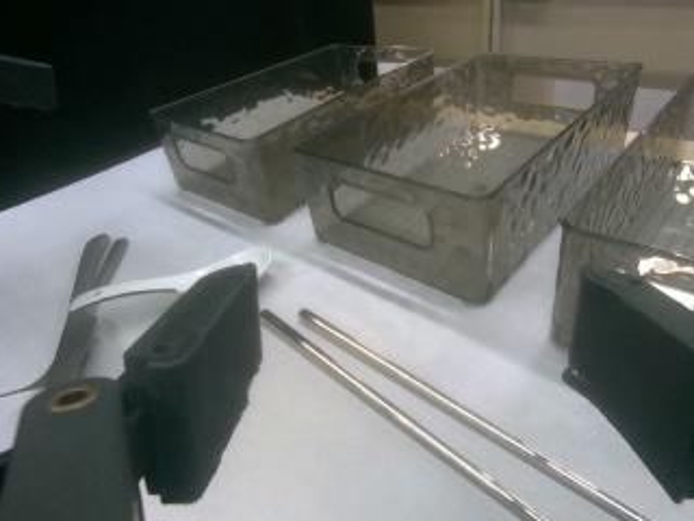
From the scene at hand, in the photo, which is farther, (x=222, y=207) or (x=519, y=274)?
(x=222, y=207)

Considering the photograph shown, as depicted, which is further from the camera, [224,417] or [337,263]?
[337,263]

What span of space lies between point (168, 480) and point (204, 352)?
19mm

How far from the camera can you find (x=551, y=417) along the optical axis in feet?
0.71

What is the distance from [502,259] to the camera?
0.28 metres

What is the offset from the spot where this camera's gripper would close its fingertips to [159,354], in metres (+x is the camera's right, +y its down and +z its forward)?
(-0.041, 0.007, -0.043)

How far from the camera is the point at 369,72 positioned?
57.0cm

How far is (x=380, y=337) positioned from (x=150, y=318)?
15.9 cm

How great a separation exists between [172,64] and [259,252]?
0.57 meters

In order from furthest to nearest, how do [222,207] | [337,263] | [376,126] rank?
1. [222,207]
2. [376,126]
3. [337,263]

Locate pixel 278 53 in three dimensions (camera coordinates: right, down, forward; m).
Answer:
(-0.128, -0.393, 0.901)

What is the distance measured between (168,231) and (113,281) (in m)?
0.07

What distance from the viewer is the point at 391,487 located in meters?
0.20

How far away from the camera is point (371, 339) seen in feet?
0.91

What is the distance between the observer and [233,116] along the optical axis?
508 millimetres

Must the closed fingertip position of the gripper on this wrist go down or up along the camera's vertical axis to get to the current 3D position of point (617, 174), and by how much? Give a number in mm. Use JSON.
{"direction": "up", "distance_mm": 55}

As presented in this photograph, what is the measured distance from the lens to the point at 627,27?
934mm

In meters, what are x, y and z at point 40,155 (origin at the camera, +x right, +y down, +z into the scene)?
(-0.464, -0.159, 0.736)

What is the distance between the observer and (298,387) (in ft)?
0.84

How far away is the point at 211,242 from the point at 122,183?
186mm

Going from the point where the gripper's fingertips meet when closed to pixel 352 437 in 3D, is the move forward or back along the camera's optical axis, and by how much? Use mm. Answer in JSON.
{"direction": "forward", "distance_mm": 114}

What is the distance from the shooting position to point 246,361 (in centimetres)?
9.2

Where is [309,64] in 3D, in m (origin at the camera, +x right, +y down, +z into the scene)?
(-0.044, -0.234, 0.564)

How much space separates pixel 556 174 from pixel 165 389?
11.53 inches

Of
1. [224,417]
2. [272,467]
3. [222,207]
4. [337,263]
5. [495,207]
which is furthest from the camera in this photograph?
[222,207]

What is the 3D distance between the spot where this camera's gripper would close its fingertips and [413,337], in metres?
0.17
